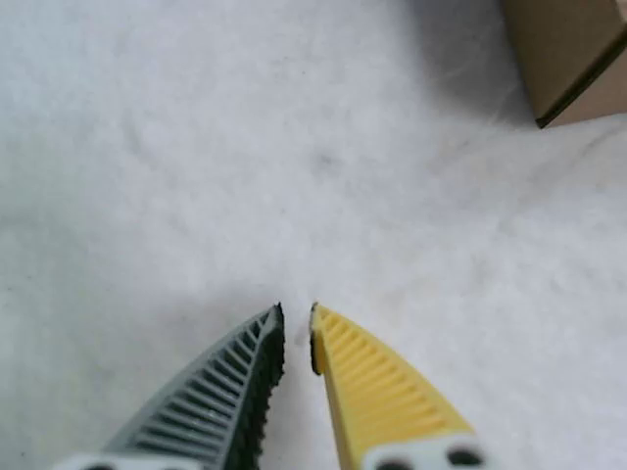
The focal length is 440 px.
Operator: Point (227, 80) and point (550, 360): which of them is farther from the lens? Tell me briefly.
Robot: Point (227, 80), by depth.
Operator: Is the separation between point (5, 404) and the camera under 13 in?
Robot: yep
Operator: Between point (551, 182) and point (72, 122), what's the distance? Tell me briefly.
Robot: 7.0 in or so.
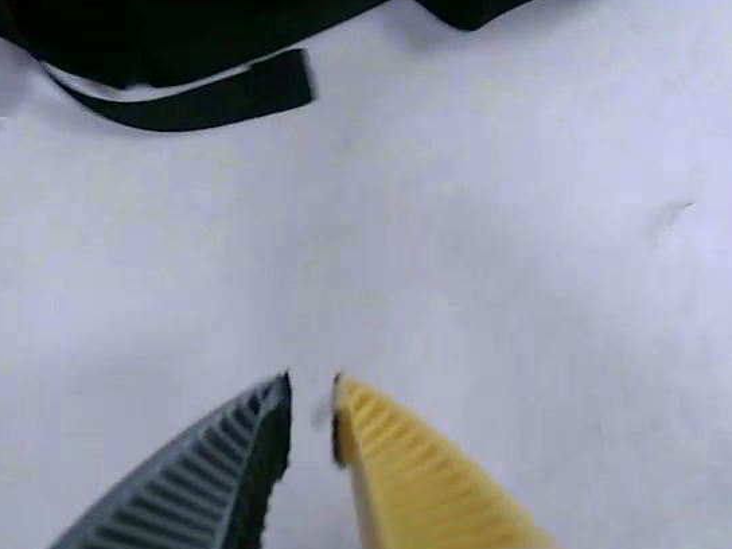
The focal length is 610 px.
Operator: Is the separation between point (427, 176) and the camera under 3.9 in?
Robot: nope
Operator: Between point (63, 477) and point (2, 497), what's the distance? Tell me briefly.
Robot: 0.8 in or so.
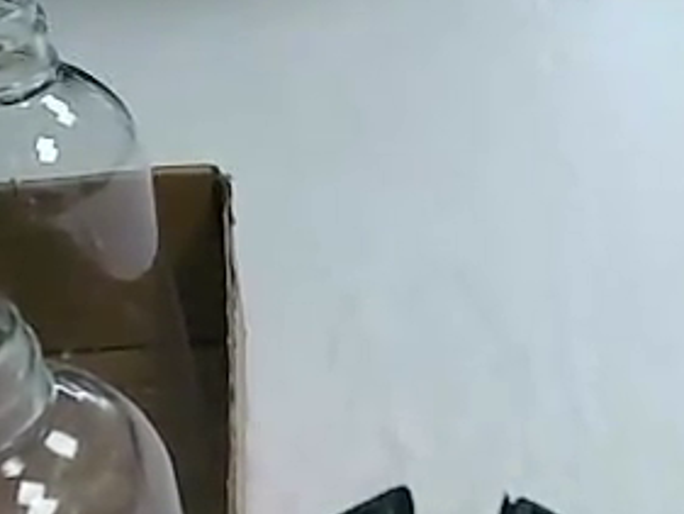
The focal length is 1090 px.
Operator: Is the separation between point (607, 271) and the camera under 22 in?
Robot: yep
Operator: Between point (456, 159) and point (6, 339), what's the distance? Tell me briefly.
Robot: 9.6 in or so.
